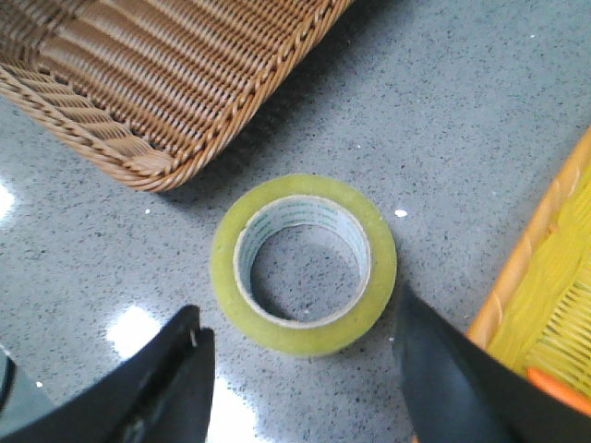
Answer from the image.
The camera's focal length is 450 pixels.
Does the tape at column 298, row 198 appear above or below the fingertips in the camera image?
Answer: Above.
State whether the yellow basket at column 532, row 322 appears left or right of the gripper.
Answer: Right.
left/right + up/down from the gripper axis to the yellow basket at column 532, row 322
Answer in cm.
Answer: 13.3 cm right; 8.0 cm down.
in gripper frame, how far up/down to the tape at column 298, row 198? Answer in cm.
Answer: 2.2 cm down.
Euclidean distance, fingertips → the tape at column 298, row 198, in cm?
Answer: Around 17.2 cm.
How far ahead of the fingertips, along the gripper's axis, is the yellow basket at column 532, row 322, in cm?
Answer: Around 12.5 cm.
